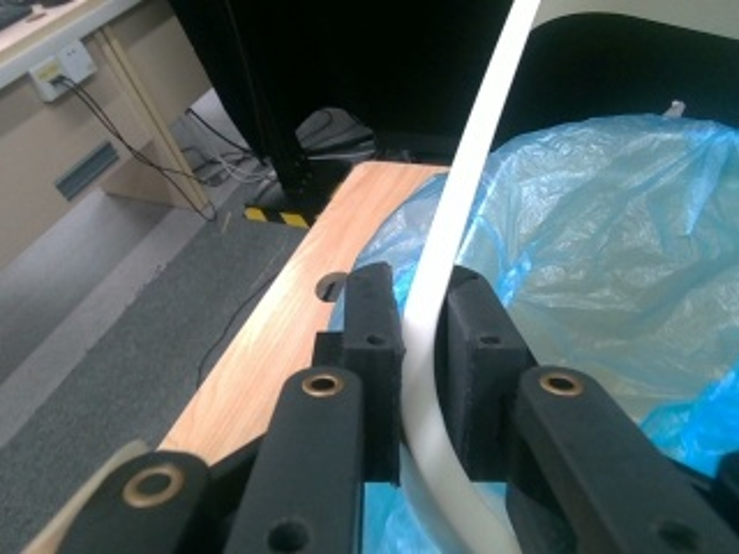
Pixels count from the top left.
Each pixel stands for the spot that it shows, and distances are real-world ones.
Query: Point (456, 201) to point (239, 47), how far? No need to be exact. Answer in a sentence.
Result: It's about 144 centimeters.
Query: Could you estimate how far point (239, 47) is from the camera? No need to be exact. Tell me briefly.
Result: Approximately 135 centimeters.
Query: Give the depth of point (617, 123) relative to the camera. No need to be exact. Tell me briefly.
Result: About 22 centimeters from the camera.
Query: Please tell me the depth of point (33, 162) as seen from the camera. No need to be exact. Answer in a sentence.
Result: I'd estimate 128 centimeters.
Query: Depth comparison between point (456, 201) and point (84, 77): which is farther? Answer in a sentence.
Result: Point (84, 77) is the farther one.
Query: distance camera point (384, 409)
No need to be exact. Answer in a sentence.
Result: It's roughly 8 centimeters from the lens.
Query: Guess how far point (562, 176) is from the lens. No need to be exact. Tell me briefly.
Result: Looks like 21 centimeters.
